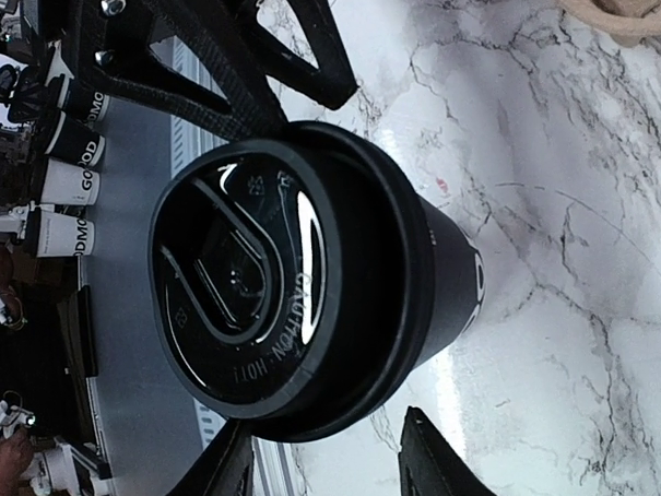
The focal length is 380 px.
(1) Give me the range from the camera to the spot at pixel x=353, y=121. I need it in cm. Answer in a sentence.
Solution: The camera sees the spot at pixel x=353, y=121 at a depth of 22.6 centimetres.
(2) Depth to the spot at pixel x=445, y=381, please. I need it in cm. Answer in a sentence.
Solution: The camera is separated from the spot at pixel x=445, y=381 by 17.6 centimetres.
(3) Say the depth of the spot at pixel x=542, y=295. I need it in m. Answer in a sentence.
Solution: In this image, the depth of the spot at pixel x=542, y=295 is roughly 0.150 metres.
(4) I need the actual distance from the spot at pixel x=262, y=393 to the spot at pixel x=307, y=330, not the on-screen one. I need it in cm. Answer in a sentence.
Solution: The segment joining the spot at pixel x=262, y=393 and the spot at pixel x=307, y=330 has a length of 2.0 centimetres.
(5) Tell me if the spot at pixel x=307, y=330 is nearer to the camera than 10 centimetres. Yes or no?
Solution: yes
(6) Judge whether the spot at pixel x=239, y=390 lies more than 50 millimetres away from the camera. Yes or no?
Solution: yes
